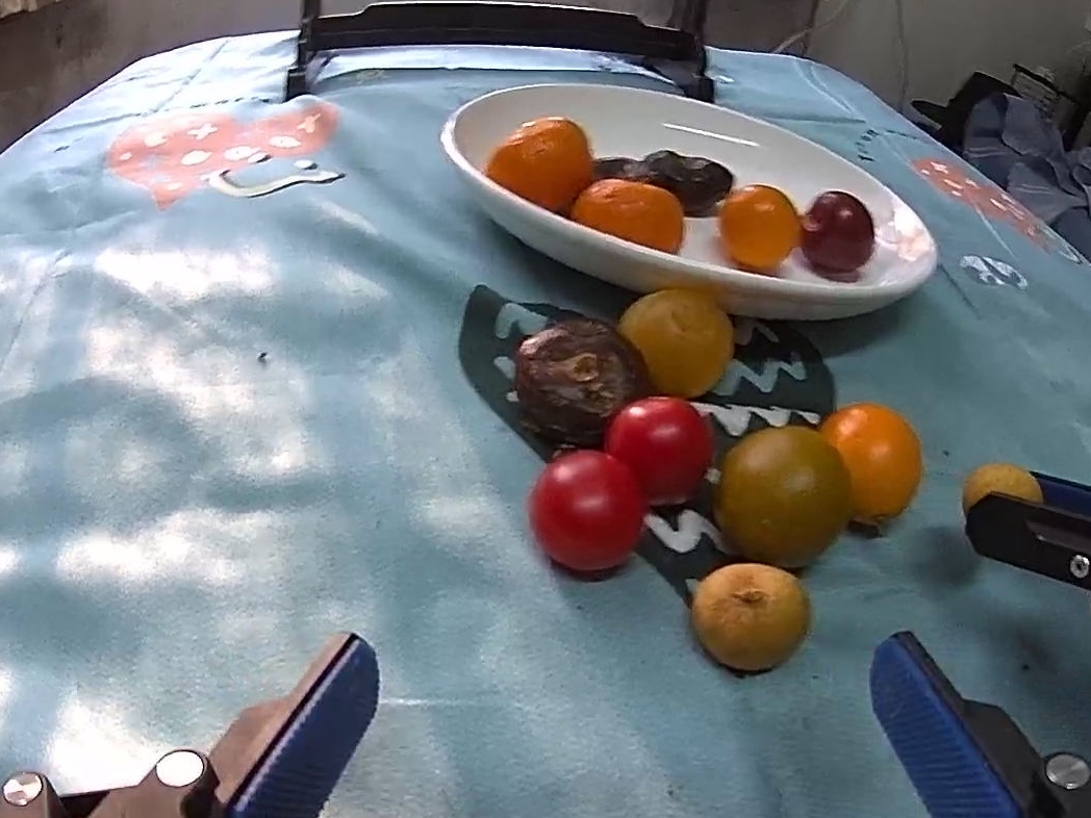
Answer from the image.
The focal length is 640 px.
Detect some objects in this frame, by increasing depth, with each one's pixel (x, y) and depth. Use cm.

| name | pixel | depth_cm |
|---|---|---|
| red tomato | [587, 511] | 15.6 |
| green-brown round fruit | [783, 494] | 16.1 |
| red tomato | [667, 444] | 17.4 |
| orange fruit | [882, 453] | 18.3 |
| black dried fruit | [572, 377] | 19.1 |
| orange fruit | [644, 214] | 22.9 |
| orange fruit | [547, 162] | 24.1 |
| orange fruit | [760, 226] | 25.8 |
| dark red fruit | [838, 237] | 27.4 |
| black dried fruit | [701, 185] | 29.5 |
| white oval plate | [618, 121] | 37.0 |

